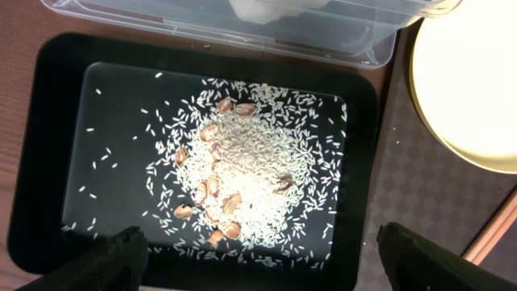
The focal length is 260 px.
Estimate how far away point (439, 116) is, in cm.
25.0
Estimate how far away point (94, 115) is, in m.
0.239
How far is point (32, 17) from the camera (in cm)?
24.3
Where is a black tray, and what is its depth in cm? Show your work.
Position in the image: (48, 145)
Opposite edges: (23, 148), (367, 194)
Size in the image = √((367 − 23)² + (194 − 148)²) = 347 px
Physical size ≈ 27.7 cm
Depth = focal length × physical size ÷ size in the image = 260 × 27.7 ÷ 347 = 20.8 cm
